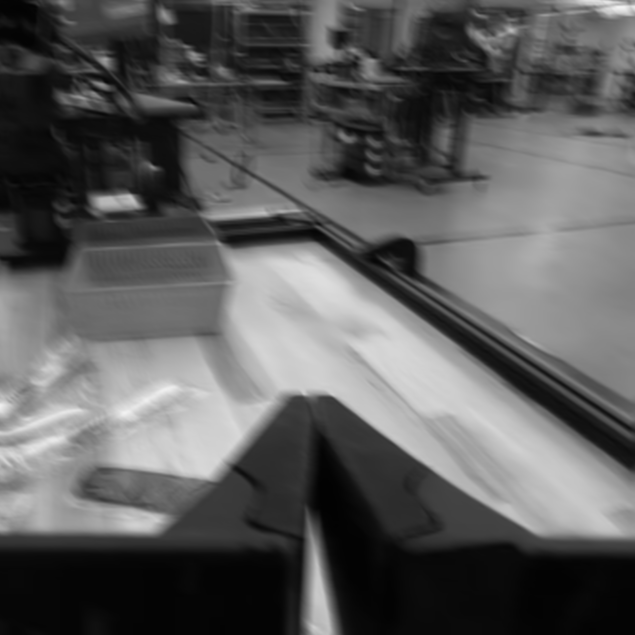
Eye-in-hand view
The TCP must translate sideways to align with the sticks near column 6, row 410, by 18.8cm to the left.
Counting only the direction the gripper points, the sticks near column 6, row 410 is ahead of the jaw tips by 26.2cm.
